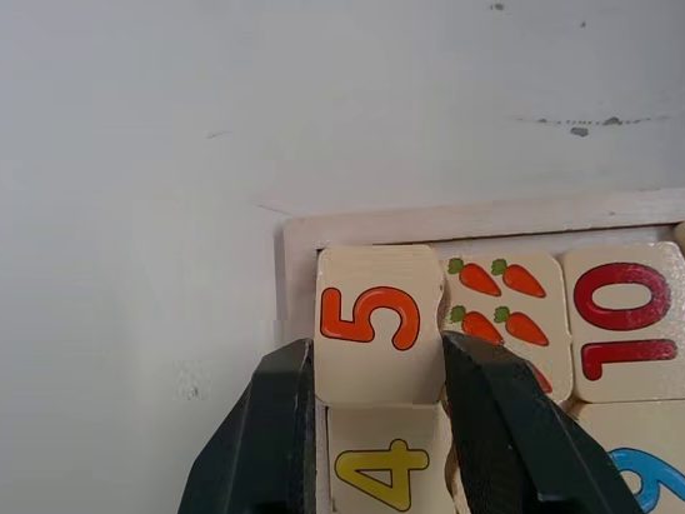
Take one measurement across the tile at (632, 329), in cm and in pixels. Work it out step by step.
Actual size: about 3.5 cm
Edge pixels: (624, 246), (640, 399)
Size in pixels = sqrt((640 - 624)^2 + (399 - 246)^2) = 154 px
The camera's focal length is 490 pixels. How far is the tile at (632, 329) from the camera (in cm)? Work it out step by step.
Distance = focal length * actual size / size in pixels = 490 * 3.5 / 154 = 11.1 cm
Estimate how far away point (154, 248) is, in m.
0.128
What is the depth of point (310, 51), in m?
0.131
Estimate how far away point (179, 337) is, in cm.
12.4
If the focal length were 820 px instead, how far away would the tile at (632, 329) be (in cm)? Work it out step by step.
Distance = focal length * actual size / size in pixels = 820 * 3.5 / 154 = 18.6 cm
